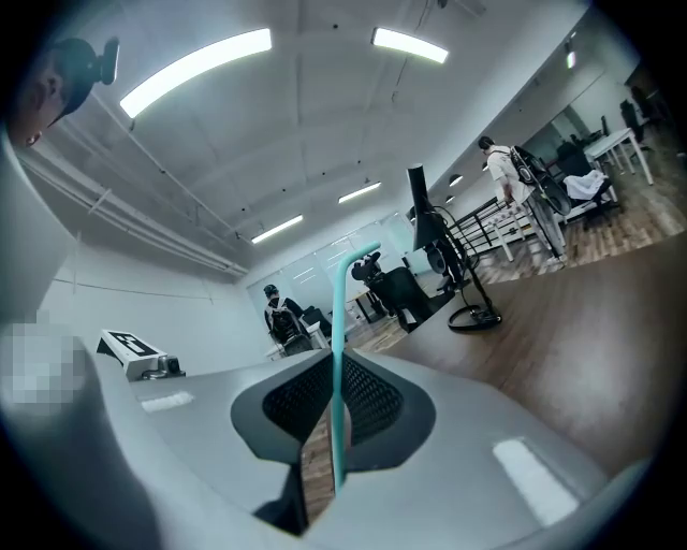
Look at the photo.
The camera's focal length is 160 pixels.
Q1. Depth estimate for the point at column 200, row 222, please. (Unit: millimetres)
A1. 2411 millimetres

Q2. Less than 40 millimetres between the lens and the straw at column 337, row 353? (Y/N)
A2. N

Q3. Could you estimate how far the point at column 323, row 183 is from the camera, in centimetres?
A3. 383.2 centimetres

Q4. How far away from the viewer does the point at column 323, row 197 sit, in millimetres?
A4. 4338 millimetres

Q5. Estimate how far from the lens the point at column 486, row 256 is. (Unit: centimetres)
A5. 278.7 centimetres

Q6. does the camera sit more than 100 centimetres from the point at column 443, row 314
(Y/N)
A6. N

